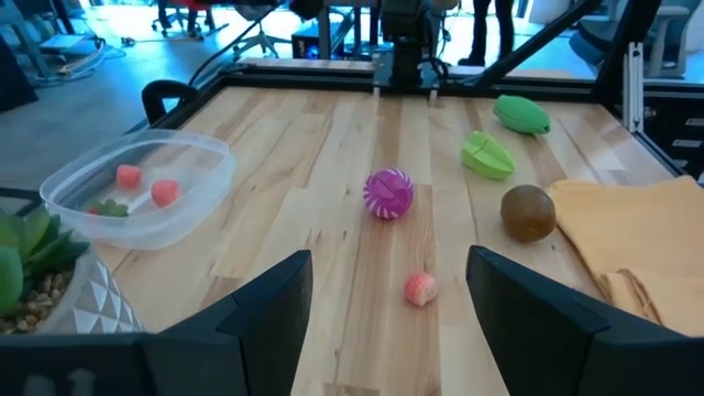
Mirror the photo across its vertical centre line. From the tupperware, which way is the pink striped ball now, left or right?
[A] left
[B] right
A
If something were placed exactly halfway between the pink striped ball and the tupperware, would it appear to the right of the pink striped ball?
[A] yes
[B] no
B
